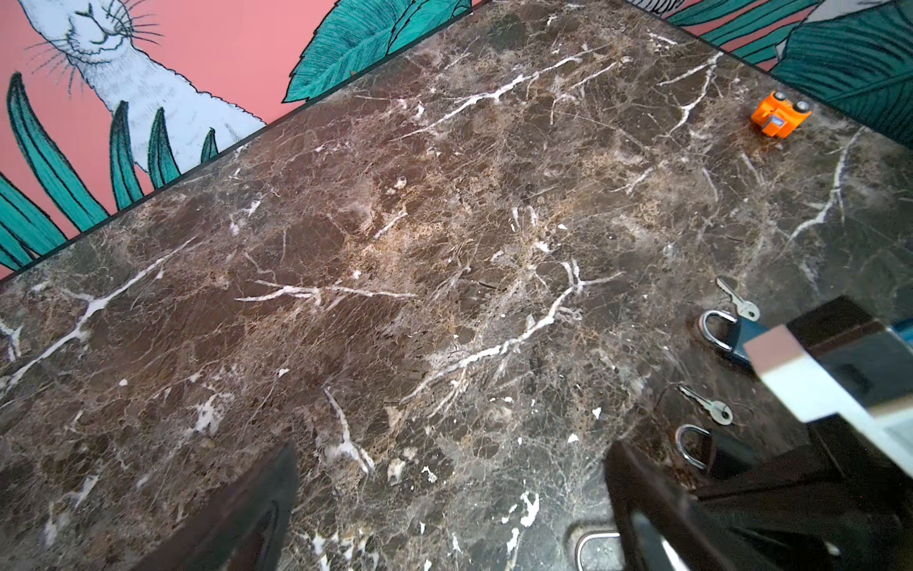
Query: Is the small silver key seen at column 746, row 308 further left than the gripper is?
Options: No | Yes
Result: No
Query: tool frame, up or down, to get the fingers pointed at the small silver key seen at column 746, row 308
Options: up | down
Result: down
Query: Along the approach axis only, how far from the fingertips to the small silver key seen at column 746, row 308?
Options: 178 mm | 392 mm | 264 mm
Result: 178 mm
